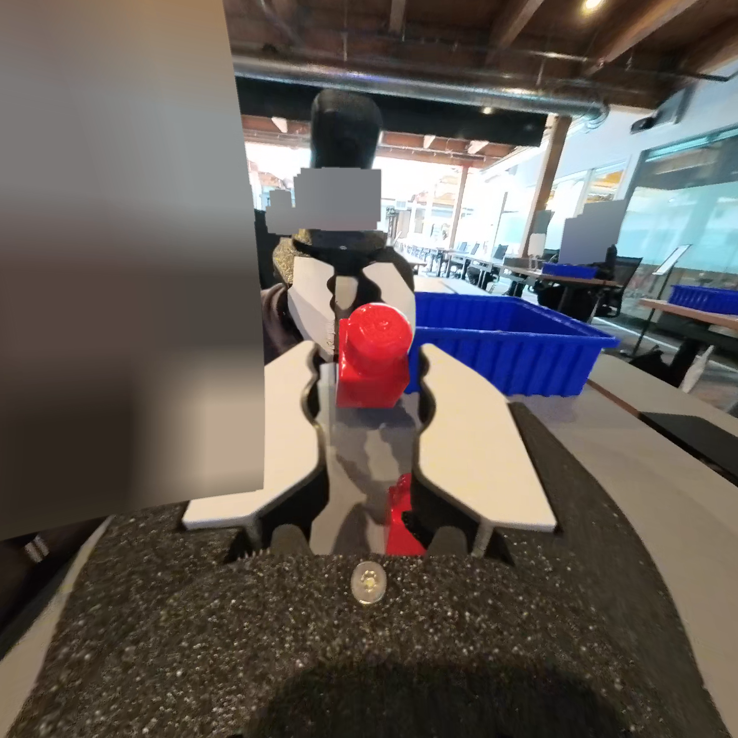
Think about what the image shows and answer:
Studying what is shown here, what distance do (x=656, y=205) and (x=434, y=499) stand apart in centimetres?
620.1

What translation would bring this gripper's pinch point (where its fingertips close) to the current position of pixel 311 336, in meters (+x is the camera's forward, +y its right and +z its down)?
(0.024, -0.030, -0.008)

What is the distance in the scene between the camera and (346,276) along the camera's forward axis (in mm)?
235

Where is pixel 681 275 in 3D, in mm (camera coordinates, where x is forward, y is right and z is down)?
(3824, 3857, -1151)

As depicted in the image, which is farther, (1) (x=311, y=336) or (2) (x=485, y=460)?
(1) (x=311, y=336)

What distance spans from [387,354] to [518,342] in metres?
0.374

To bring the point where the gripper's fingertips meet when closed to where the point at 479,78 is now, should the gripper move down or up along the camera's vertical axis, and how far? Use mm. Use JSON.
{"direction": "up", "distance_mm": 3697}

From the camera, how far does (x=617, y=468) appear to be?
335 mm

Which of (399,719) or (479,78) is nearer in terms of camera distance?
(399,719)

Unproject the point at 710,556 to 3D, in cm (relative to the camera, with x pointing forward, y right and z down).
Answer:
(24.3, 26.8, 14.7)

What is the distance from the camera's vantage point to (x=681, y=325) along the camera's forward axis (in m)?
1.668

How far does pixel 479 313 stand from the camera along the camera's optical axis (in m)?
0.670

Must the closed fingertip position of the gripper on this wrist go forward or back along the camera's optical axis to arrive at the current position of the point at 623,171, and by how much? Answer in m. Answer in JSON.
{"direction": "forward", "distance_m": 4.670}

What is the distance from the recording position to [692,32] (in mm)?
3532

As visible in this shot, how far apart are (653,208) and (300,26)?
5173 millimetres

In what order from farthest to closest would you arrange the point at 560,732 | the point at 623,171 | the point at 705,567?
the point at 623,171
the point at 705,567
the point at 560,732

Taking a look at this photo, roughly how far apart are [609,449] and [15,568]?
0.520m

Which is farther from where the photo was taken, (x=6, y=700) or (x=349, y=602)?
(x=6, y=700)

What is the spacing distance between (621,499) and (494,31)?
545.5cm

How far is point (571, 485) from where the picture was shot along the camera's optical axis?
0.222 ft

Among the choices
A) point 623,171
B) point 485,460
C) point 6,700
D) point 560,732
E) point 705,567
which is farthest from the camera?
point 623,171

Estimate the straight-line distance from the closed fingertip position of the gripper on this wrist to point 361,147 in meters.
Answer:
0.151

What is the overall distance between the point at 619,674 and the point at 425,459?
0.140ft

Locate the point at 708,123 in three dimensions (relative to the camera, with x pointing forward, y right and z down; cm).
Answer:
(365.0, 400.8, -289.8)

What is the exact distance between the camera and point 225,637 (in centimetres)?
4.3

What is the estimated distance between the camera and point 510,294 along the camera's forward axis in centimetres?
412.9

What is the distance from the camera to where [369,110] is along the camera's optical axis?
0.632 ft
